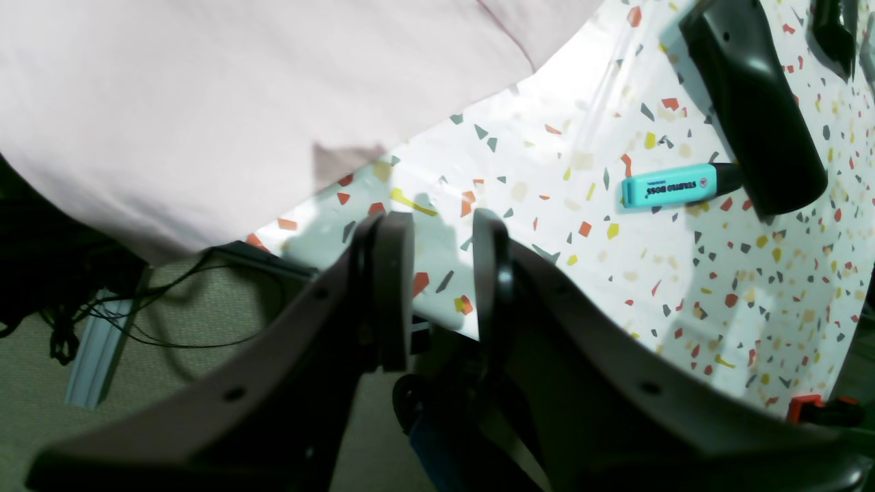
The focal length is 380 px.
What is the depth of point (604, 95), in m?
0.253
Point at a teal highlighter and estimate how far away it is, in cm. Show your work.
Location: (694, 183)
Opposite edges: (678, 168), (684, 202)
Size in pixels = √((684 - 678)² + (202 - 168)²) = 35 px
True size ≈ 2.5 cm
Distance from the camera = focal length × true size / size in pixels = 380 × 2.5 / 35 = 27.1 cm
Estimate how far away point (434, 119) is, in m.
0.213
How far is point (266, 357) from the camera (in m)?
0.065
